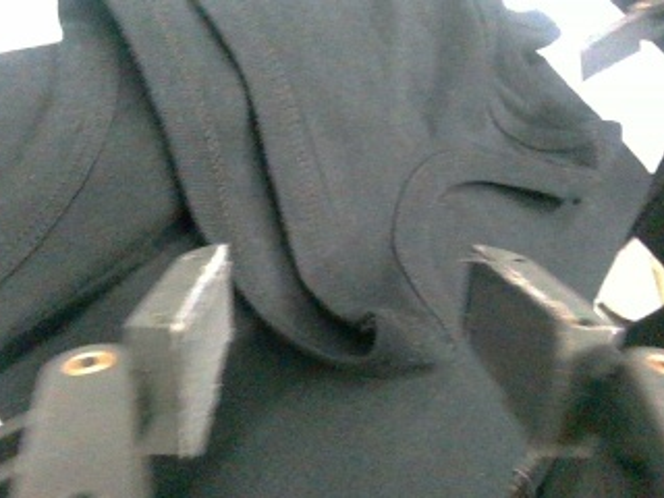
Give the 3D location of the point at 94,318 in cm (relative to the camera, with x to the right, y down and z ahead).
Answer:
(-6.5, 1.9, 11.9)

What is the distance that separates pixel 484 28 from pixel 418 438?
0.651 ft

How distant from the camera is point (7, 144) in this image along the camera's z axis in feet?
0.38

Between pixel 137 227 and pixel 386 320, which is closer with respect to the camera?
pixel 137 227

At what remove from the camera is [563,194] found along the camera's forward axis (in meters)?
0.24

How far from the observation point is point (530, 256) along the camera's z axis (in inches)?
8.79

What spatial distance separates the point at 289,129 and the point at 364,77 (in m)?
0.05

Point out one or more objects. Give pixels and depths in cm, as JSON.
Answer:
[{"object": "garment", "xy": [337, 187], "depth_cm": 16.5}]

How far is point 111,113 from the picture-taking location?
124 millimetres

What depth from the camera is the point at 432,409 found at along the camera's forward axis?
157 millimetres

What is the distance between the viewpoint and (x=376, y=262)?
172 mm

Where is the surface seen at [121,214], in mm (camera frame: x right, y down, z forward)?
(-58, -9, 122)

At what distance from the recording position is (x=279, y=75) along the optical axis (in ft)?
0.49

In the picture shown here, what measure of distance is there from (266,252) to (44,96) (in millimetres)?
78

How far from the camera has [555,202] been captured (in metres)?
0.25

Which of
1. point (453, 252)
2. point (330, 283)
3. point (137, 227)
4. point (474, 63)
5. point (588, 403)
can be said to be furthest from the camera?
point (474, 63)

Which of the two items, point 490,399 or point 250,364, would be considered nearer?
point 250,364

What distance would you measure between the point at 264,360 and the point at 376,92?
0.12 metres
